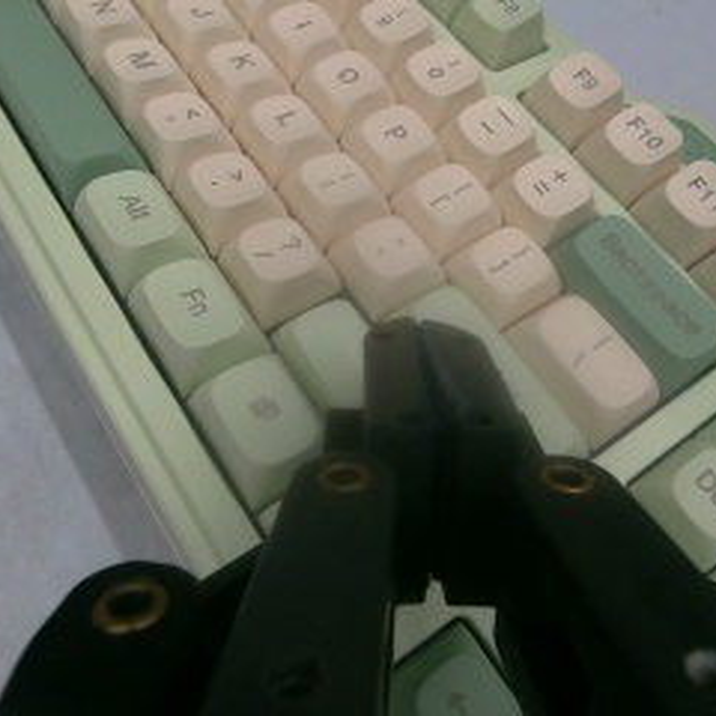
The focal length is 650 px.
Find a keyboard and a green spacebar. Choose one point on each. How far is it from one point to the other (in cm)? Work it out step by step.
Keyboard: at (275, 171), depth ~ 13.2 cm
Green spacebar: at (76, 135), depth ~ 12.6 cm
Difference in the image plane ~ 3.9 cm
Depth difference = 13.2 - 12.6 = 0.6 cm
Total distance = sqrt(difference in the image plane**2 + depth difference**2) = sqrt(3.9**2 + 0.6**2) = 3.9 cm
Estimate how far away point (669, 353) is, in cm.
11.9
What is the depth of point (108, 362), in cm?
11.3
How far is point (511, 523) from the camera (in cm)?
7.2
